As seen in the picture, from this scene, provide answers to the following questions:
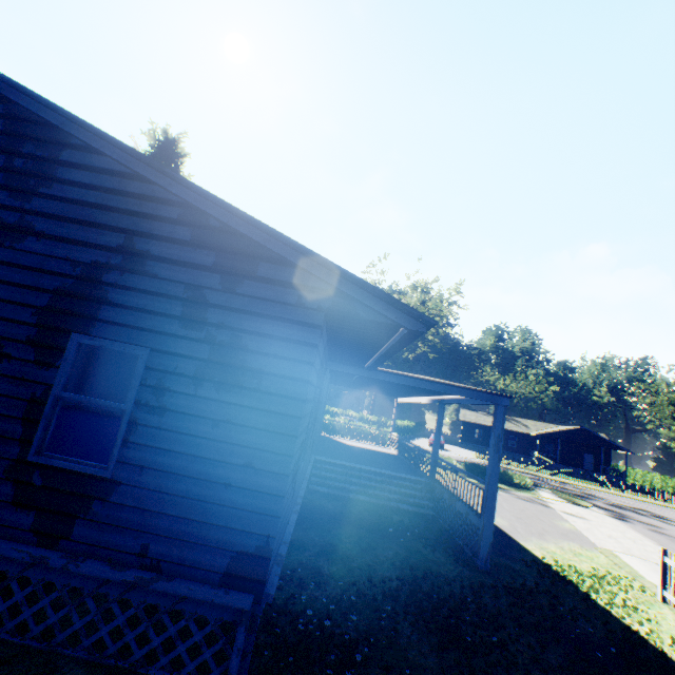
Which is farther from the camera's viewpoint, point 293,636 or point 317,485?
point 317,485

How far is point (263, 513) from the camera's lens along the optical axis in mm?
4000

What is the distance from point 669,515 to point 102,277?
1496 inches

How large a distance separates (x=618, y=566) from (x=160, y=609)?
44.7ft

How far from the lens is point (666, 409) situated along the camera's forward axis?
3024 inches

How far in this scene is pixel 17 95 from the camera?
14.4 feet

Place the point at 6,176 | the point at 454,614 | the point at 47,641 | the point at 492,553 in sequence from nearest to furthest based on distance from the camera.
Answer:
the point at 47,641 < the point at 6,176 < the point at 454,614 < the point at 492,553

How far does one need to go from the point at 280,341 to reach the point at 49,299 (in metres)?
3.09

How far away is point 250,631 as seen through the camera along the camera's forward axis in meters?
3.87

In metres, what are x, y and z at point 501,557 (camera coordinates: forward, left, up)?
(9.55, -4.64, -6.22)

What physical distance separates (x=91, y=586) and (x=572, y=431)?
56119 millimetres

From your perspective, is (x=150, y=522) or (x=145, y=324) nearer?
(x=150, y=522)

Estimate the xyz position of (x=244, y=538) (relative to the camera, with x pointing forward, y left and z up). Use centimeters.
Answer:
(395, 109, -235)

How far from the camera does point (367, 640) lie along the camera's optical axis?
196 inches

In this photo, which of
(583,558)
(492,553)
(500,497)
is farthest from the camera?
(500,497)

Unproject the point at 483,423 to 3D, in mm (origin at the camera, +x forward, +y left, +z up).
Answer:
(53688, -23237, -13674)

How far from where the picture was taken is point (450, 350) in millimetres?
74562

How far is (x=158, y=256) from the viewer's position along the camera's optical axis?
4559 mm

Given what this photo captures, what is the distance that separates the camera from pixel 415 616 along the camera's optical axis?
5859 millimetres

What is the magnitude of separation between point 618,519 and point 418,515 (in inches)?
610

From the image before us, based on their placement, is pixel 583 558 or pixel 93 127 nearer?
pixel 93 127

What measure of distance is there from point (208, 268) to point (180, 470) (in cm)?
259

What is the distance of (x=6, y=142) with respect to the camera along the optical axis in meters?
4.84
